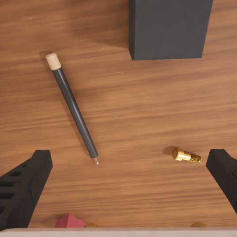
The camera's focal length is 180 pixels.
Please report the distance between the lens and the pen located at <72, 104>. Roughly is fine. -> 164 millimeters
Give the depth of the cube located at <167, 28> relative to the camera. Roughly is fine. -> 104 millimeters
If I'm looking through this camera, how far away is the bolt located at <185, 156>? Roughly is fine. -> 194 millimeters
